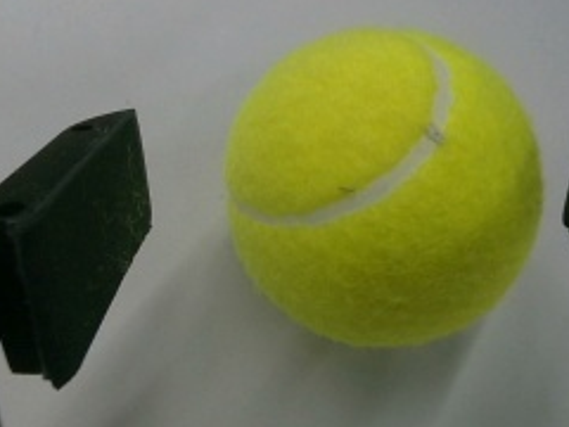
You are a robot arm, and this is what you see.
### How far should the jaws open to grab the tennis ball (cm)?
5.9

